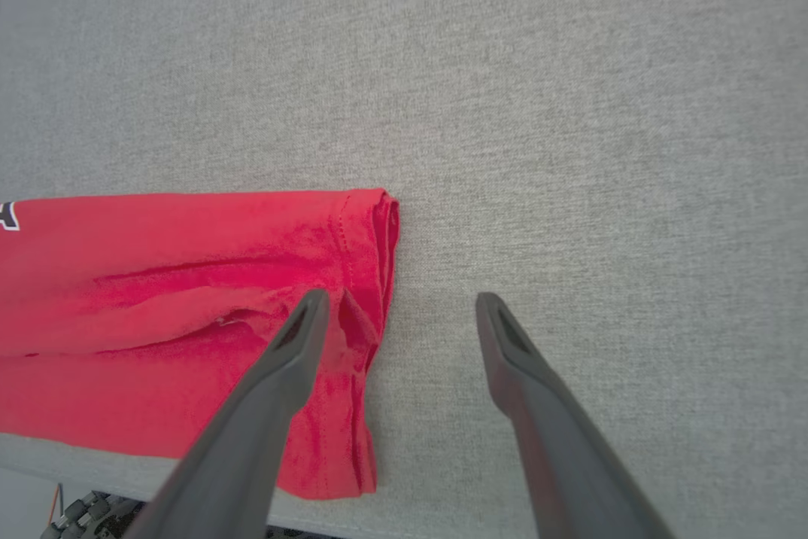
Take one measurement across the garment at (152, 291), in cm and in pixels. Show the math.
Actual size ≈ 12.9 cm
Edge pixels: (152, 195), (152, 455)
Size in the image = 455 − 195 = 260 px
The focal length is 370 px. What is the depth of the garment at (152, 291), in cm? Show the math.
Distance from the camera = focal length × actual size ÷ size in the image = 370 × 12.9 ÷ 260 = 18.4 cm
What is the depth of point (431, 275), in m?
0.151
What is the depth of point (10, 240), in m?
0.215
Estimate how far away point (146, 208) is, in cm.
18.4
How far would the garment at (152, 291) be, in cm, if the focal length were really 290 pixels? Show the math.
Distance from the camera = focal length × actual size ÷ size in the image = 290 × 12.9 ÷ 260 = 14.4 cm
